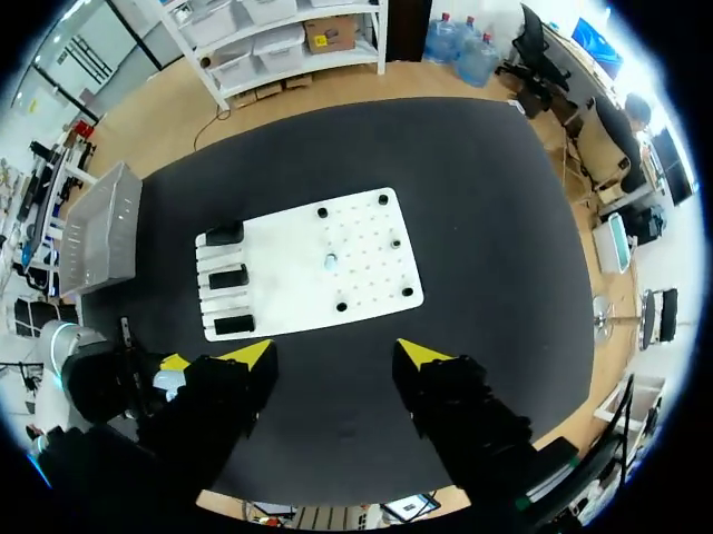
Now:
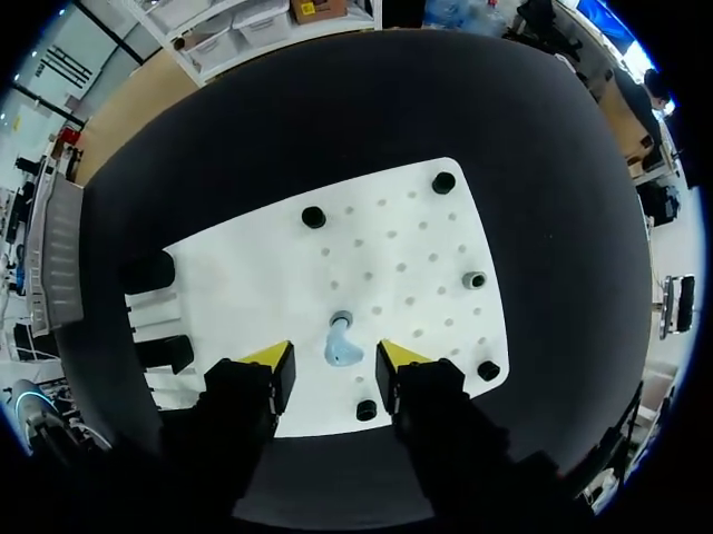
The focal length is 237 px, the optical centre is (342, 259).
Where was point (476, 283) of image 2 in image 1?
[396, 245]
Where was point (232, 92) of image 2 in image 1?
[277, 139]
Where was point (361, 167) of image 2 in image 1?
[346, 191]
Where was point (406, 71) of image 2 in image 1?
[376, 136]
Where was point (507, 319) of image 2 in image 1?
[420, 269]
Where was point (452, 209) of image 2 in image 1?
[387, 212]
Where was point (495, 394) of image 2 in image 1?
[418, 314]
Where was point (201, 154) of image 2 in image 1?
[259, 174]
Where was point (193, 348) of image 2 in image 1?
[248, 278]
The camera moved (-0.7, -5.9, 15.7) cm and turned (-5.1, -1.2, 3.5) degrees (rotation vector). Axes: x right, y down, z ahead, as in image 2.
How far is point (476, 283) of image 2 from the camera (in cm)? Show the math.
Match in image 1: (396, 245)
Lens distortion: too large to triangulate
Depth ~ 11.8 cm
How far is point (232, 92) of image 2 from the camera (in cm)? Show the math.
Match in image 1: (277, 139)
Lens distortion: too large to triangulate
Depth ~ 16.2 cm
